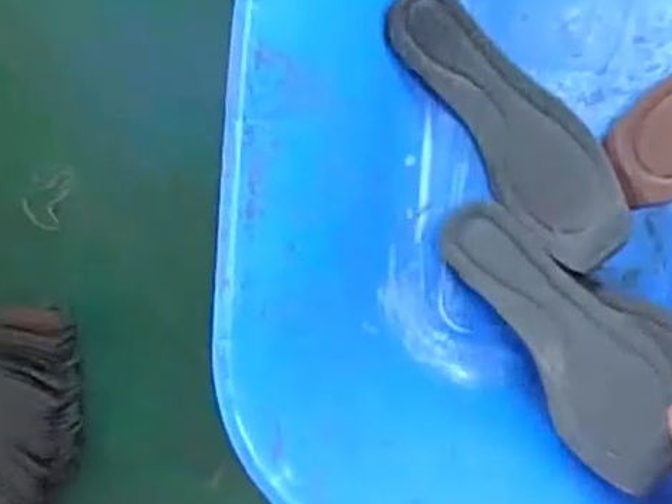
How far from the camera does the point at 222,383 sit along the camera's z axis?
0.496 metres

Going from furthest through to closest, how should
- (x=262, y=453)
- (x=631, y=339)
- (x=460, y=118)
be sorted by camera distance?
1. (x=460, y=118)
2. (x=631, y=339)
3. (x=262, y=453)

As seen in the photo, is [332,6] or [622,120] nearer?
[332,6]

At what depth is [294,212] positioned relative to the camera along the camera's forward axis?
542 mm

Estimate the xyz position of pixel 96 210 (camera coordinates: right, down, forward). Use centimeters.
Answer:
(-28.5, -4.9, 110.2)

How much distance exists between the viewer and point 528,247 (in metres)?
0.605

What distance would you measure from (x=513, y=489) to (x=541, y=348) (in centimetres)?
9.1

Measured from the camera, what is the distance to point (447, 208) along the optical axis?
62.6cm

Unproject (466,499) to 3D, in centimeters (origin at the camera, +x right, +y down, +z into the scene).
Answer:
(7.4, 14.0, 52.0)

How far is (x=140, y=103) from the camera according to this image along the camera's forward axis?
1112 mm

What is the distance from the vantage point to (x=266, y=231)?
0.517 meters

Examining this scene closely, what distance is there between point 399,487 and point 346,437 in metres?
0.041

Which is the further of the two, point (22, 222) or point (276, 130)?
point (22, 222)

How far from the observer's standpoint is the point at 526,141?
61.1 centimetres

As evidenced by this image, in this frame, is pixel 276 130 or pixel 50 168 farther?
pixel 50 168

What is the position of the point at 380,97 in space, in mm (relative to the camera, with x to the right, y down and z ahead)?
(29, -98, 592)

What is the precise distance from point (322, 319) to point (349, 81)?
14.8cm

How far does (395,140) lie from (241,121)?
150 mm

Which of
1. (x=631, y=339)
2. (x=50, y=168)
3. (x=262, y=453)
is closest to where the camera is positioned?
(x=262, y=453)

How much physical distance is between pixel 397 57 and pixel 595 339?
215 millimetres

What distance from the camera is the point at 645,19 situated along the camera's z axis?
1.976 ft

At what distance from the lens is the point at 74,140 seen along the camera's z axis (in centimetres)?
110.9

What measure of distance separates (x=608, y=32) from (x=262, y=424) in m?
0.338
